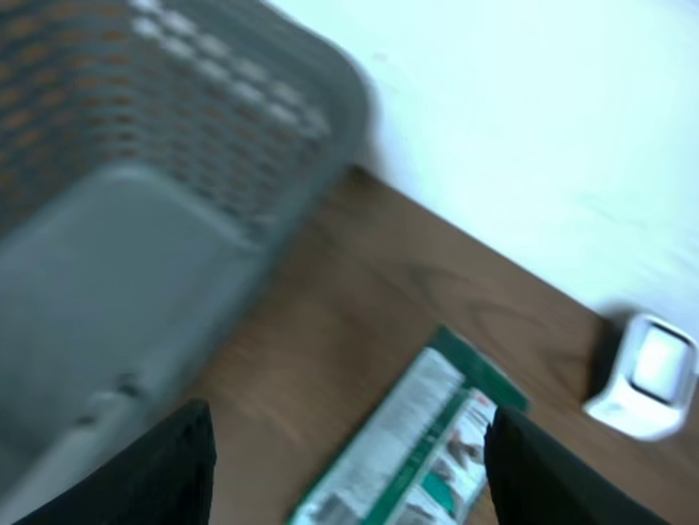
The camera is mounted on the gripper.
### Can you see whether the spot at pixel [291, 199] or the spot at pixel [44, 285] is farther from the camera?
I think the spot at pixel [44, 285].

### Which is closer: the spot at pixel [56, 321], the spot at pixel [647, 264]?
The spot at pixel [56, 321], by the look of it.

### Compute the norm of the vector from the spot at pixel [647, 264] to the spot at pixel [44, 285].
Roughly 661 millimetres in a straight line.

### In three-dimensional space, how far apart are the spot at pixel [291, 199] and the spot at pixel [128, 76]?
296 millimetres

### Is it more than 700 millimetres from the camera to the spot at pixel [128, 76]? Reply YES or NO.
NO

